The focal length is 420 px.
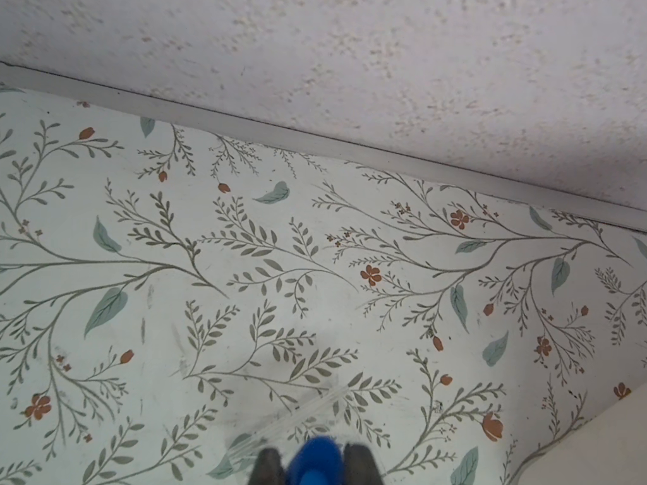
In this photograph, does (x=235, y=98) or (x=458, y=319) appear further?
(x=235, y=98)

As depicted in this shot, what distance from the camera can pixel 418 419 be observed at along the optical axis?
29.0 cm

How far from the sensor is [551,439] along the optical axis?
30.7 cm

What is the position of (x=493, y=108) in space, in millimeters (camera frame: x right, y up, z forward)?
(132, 99, 330)

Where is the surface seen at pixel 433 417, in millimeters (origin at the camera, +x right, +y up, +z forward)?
(74, -112, 293)

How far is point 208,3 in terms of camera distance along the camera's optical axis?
26.7 centimetres

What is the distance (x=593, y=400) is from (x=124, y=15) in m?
0.424

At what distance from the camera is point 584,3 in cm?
24.7

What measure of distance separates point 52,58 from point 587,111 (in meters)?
0.412

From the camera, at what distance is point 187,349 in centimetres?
27.2

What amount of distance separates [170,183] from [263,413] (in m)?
0.162

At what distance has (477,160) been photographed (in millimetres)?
387

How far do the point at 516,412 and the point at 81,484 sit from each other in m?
0.280

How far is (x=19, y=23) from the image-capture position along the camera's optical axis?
294mm

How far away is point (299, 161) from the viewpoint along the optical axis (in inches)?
13.19

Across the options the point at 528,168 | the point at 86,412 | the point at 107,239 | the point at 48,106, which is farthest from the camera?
the point at 528,168

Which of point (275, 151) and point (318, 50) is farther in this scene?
point (275, 151)

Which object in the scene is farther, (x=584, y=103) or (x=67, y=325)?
(x=584, y=103)

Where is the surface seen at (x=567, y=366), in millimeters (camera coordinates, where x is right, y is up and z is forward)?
(185, -88, 328)

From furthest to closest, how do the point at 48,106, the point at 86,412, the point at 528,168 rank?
the point at 528,168
the point at 48,106
the point at 86,412

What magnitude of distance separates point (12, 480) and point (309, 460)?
0.232 meters

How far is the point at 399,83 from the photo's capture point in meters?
0.314

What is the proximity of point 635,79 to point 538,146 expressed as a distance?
0.084 meters
